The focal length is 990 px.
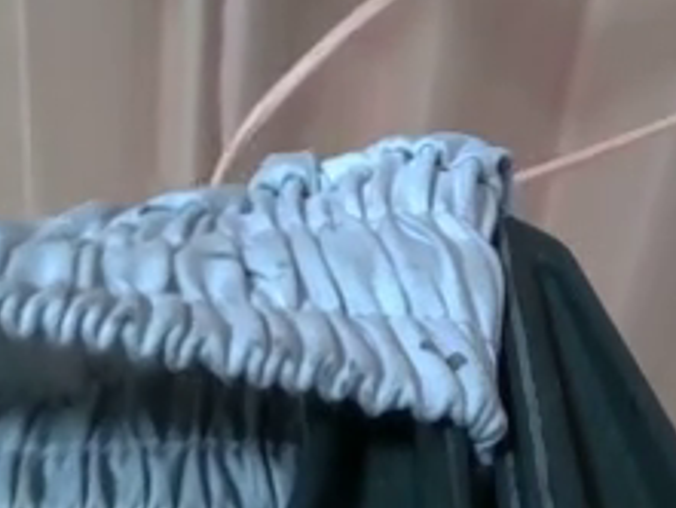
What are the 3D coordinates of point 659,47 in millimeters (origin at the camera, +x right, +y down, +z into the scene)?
(203, -131, 622)

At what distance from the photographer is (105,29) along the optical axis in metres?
0.79

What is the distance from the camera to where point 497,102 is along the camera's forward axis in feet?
2.22

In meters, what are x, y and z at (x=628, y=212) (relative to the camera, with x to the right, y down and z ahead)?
(0.202, -0.029, 0.682)

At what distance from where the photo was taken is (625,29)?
0.63 meters

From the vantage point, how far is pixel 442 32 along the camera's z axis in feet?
2.18

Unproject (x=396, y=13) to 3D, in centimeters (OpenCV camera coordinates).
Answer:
(4.0, -16.3, 68.0)

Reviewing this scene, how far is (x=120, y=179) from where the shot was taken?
85.0cm

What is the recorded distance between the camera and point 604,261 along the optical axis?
27.86 inches

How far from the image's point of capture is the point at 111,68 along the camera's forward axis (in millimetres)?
806

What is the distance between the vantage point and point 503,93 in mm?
672

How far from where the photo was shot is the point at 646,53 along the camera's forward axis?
628mm
